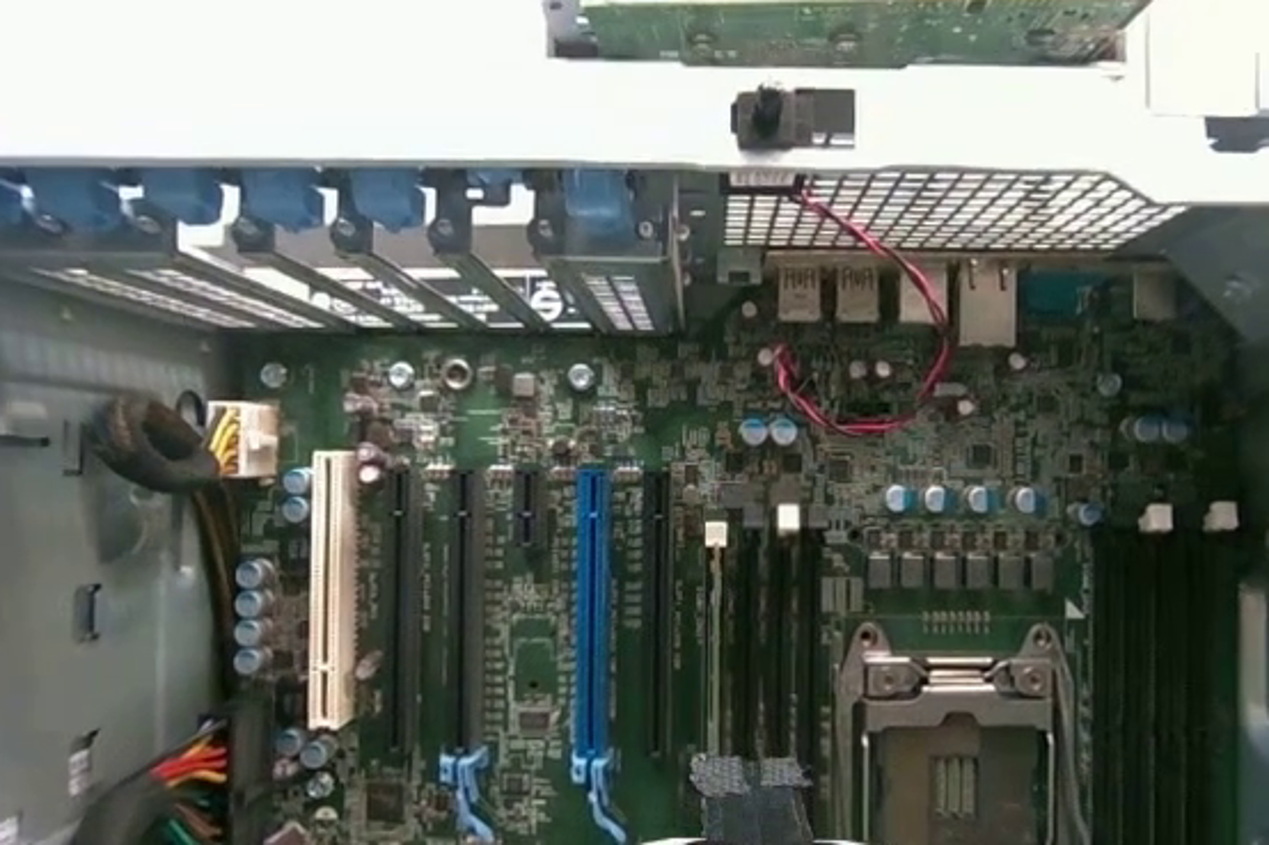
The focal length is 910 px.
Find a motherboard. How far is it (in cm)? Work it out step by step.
Location: (555, 569)
Endpoints: (239, 642), (1093, 573)
Size in pixels = √((1093 - 239)² + (642 - 573)²) = 857 px
Real size ≈ 27.4 cm
Distance = focal length × real size / size in pixels = 910 × 27.4 / 857 = 29.1 cm
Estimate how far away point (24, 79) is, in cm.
14.4
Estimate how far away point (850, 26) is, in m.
0.245
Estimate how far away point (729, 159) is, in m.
0.144
